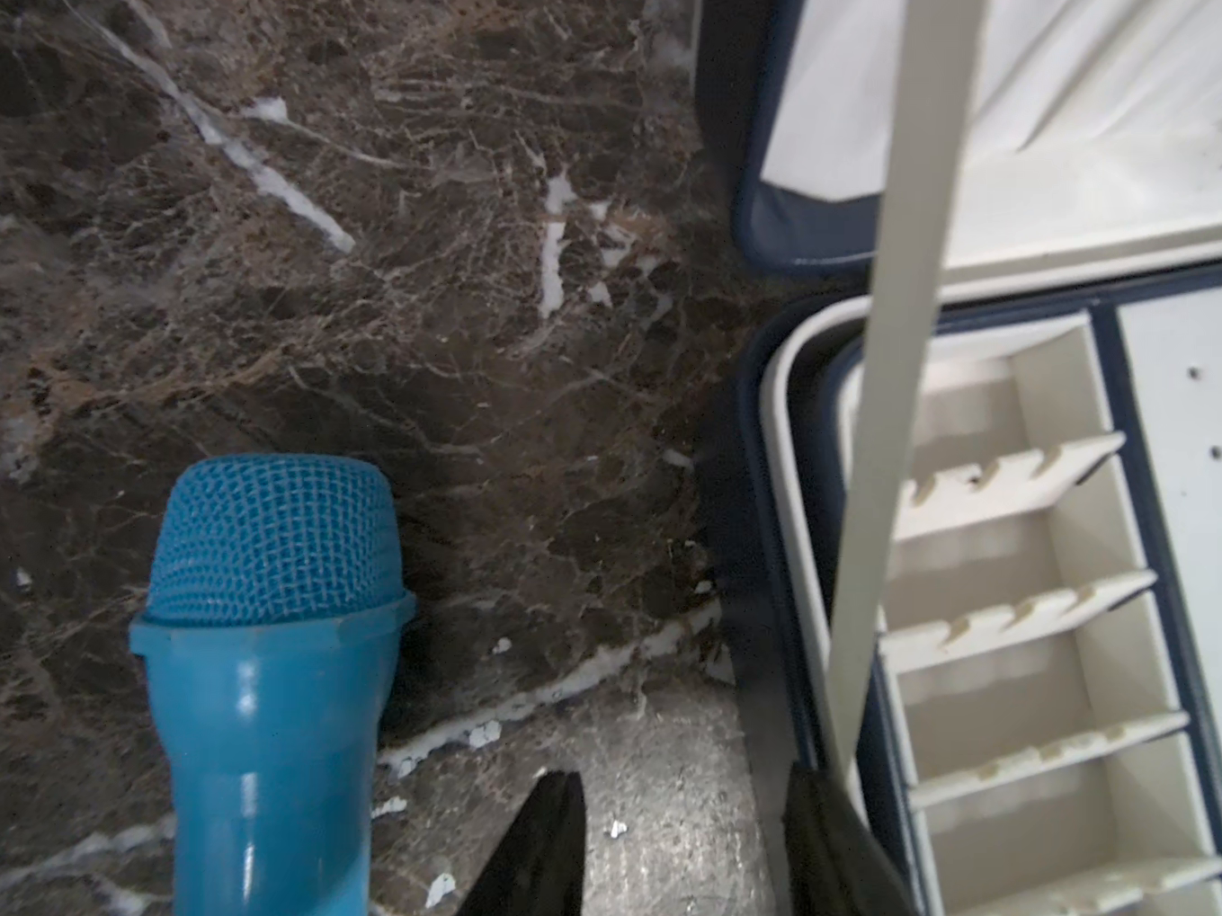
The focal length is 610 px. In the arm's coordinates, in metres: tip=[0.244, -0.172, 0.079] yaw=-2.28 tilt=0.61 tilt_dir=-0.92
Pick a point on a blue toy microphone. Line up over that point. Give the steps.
Blue toy microphone: at (264, 635)
Going straight down, the gripper lands at: (649, 691)
Error right in the image: about -0.073 m
Error up in the image: about 0.023 m
Image right, in the arm's axes = (cos(yaw), sin(yaw)) = (cos(-2.28), sin(-2.28)) = (-0.651, -0.759)
Image up, in the arm's axes = (-sin(yaw), cos(yaw)) = (0.759, -0.651)
Move = error right * image right + error up * image up = -0.073 * (-0.651, -0.759) + 0.023 * (0.759, -0.651) = (0.065, 0.040) m
Target = tip + move = (0.244, -0.172) + (0.065, 0.040) = (0.309, -0.132) m
Length of the move = sqrt(0.065^2 + 0.040^2) = 0.076 m
Lined up to begin with (within 0.02 m)? 0.076 >= 0.02, so no
